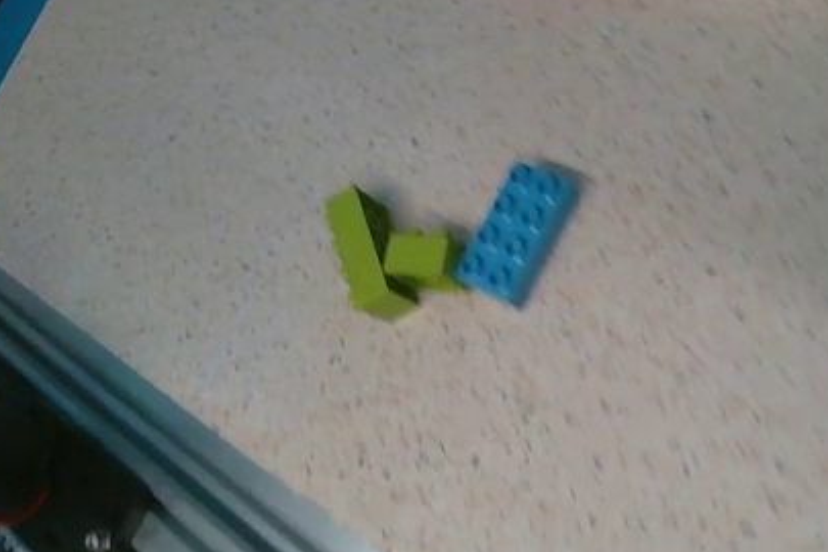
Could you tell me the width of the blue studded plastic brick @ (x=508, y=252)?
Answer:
Probably around 0.033 meters.
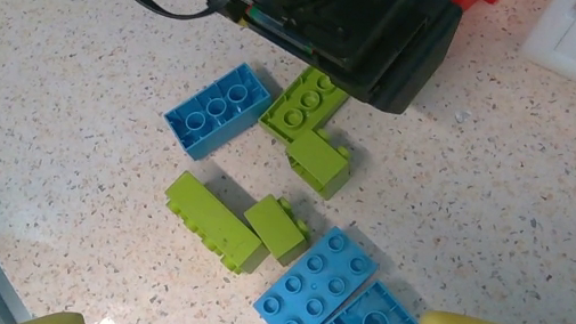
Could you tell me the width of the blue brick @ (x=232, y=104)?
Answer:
Probably around 0.037 meters.
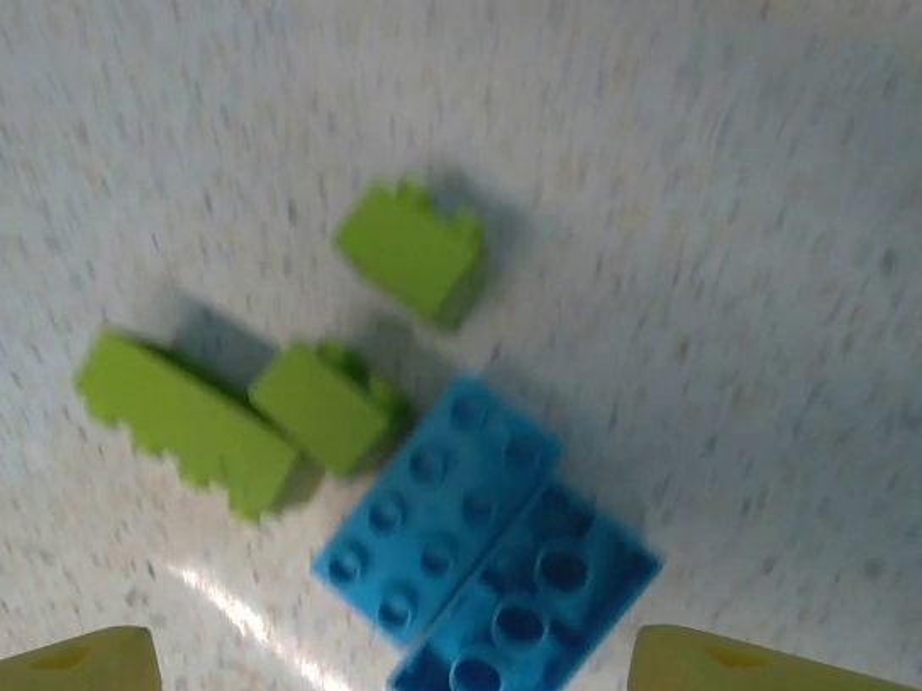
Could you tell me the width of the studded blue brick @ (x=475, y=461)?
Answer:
Probably around 0.031 meters.
